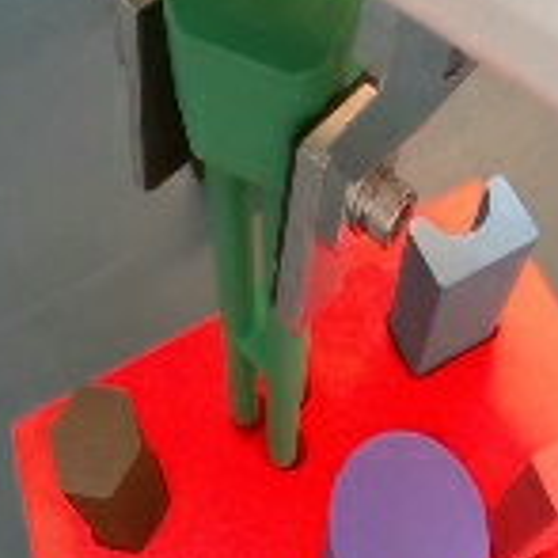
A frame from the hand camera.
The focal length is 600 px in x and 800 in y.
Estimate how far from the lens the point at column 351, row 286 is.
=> About 27.0 cm.
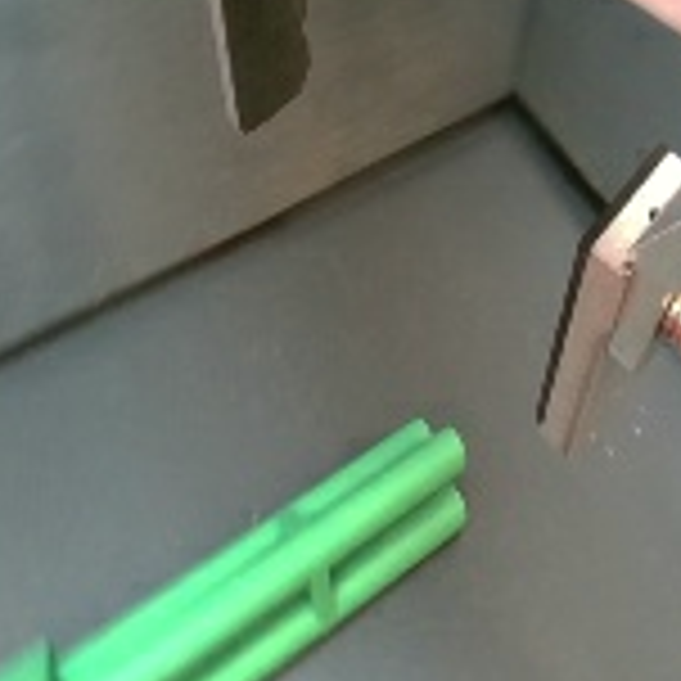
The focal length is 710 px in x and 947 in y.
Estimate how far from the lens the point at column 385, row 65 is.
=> About 30.3 cm.
